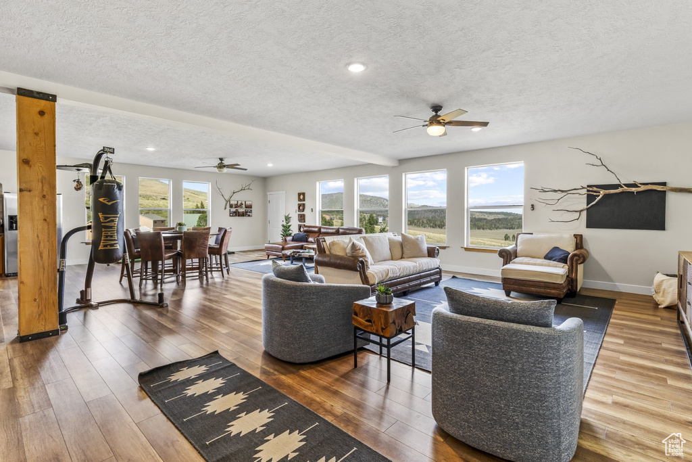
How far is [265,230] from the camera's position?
1182 cm

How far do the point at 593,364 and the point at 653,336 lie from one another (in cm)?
120

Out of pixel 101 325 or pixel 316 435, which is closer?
pixel 316 435

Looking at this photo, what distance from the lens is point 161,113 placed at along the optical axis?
13.6ft

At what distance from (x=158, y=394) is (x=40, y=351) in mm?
1605

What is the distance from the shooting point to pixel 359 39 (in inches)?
102

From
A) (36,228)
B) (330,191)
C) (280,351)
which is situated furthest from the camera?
(330,191)

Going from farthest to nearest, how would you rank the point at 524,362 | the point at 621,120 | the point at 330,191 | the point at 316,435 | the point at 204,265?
the point at 330,191 > the point at 204,265 > the point at 621,120 > the point at 316,435 > the point at 524,362

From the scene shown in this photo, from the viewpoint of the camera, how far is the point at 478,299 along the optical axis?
1665mm

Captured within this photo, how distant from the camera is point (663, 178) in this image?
4.95 meters

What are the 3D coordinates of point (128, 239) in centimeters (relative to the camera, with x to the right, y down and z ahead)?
(-369, 15, 559)

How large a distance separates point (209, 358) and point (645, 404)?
3.15m

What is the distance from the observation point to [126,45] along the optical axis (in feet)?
8.75

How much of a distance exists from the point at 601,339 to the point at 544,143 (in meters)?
3.95

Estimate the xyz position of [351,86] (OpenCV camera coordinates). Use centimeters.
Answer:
(5, -155, 353)

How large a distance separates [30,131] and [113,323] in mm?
2102

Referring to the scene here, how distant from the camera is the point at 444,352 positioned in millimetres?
1728

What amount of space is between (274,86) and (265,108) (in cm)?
76

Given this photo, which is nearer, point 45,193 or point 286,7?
point 286,7

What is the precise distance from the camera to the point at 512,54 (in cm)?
282

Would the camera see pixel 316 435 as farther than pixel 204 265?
No

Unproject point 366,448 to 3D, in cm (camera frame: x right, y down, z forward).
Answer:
(11, 112, 170)

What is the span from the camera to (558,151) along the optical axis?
19.1 feet
